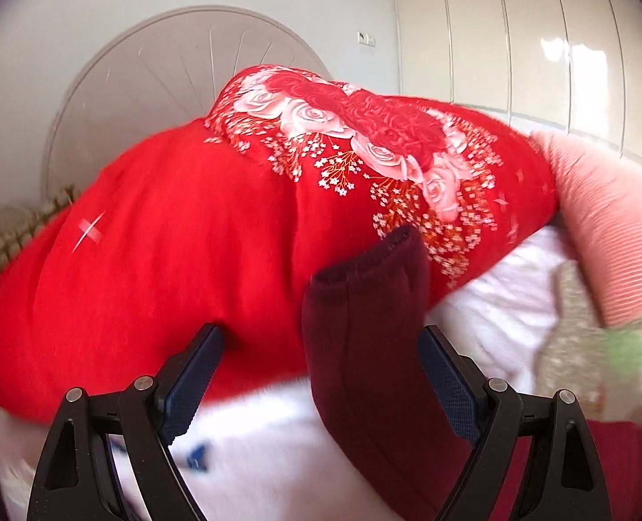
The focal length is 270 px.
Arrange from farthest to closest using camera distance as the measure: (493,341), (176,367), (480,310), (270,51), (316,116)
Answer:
(270,51) → (480,310) → (493,341) → (316,116) → (176,367)

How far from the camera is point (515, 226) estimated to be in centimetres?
25.0

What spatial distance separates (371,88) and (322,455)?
191.1cm

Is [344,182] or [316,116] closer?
[344,182]

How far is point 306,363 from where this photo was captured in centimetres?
15.6

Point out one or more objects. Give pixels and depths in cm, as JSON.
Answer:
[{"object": "red rose-print quilt", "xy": [191, 235], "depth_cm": 11.7}, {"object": "curved headboard", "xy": [168, 65], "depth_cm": 68.8}]

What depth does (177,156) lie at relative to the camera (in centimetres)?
14.3

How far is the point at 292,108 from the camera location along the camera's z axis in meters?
0.19

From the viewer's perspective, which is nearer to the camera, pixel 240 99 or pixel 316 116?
pixel 316 116

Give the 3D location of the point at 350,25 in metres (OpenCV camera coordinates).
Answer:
(0.176, -1.406, 1.183)

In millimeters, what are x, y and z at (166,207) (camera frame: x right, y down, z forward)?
(-77, -26, 120)

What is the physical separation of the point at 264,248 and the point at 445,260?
12.8 cm

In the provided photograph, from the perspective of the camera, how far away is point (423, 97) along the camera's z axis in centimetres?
165.8

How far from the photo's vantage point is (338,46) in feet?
3.94

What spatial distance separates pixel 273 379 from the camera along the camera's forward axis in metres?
0.16

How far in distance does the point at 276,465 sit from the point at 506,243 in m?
0.29

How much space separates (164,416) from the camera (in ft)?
0.20

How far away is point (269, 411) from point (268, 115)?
21.9 cm
